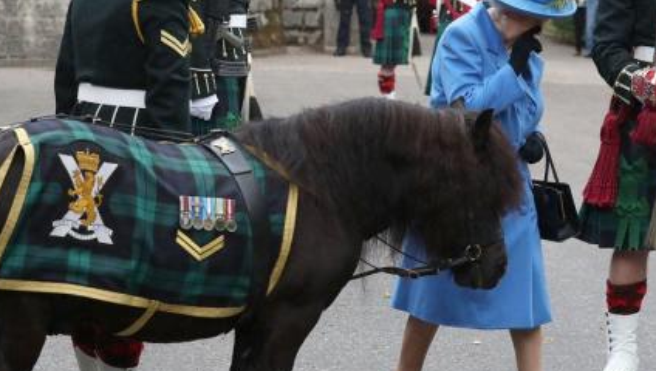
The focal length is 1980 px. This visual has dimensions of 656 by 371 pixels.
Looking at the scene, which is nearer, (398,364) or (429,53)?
(398,364)

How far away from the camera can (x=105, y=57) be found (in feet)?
20.3

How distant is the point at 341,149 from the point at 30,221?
104cm

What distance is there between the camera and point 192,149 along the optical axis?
5.86m

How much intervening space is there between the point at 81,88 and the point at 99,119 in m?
0.24

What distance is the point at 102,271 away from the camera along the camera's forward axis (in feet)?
18.1

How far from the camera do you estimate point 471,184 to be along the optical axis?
6018 millimetres

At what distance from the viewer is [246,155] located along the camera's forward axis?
5.91m

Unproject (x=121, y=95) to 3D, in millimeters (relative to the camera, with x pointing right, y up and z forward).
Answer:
(-649, 284, 6204)

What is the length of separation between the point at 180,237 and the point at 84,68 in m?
0.90

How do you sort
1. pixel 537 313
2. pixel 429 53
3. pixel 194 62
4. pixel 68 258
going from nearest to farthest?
1. pixel 68 258
2. pixel 537 313
3. pixel 194 62
4. pixel 429 53

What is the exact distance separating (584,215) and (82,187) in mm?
2805

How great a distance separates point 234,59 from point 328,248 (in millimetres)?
4225

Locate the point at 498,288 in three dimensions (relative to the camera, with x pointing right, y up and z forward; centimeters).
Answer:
(59, -36, 686)

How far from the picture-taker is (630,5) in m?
7.56

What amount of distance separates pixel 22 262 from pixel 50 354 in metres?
2.50

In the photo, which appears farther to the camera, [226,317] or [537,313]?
[537,313]

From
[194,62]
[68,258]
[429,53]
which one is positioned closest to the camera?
[68,258]

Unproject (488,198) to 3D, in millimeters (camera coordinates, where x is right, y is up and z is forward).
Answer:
(489, -40, 6059)

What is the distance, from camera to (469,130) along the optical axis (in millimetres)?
6003

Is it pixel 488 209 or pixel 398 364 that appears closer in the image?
pixel 488 209

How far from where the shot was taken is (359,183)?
5982 millimetres

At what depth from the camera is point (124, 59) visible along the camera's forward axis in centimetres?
617
